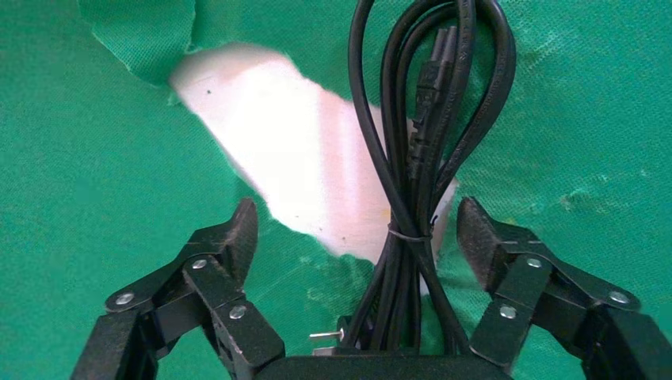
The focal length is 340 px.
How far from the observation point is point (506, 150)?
0.545ft

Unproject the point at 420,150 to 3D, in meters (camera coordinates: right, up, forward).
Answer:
(0.038, 0.017, 0.144)

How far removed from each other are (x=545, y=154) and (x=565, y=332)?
0.296 ft

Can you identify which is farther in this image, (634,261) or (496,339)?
(634,261)

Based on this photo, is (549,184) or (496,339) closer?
(496,339)

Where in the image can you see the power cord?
(413, 182)

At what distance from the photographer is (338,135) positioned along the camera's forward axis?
174 millimetres

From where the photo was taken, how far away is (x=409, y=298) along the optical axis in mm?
164

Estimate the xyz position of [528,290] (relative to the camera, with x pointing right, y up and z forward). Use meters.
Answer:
(0.055, -0.028, 0.096)

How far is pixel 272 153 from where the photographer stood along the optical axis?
183 mm

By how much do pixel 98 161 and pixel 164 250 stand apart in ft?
0.207

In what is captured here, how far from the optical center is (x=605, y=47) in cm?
14.6

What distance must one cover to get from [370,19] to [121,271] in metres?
0.212

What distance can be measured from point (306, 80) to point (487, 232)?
10.9 centimetres

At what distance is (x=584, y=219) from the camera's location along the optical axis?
0.558 feet

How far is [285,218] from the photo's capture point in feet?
0.637

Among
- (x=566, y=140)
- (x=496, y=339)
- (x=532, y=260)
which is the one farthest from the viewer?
(x=566, y=140)

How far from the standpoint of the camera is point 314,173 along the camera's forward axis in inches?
7.14
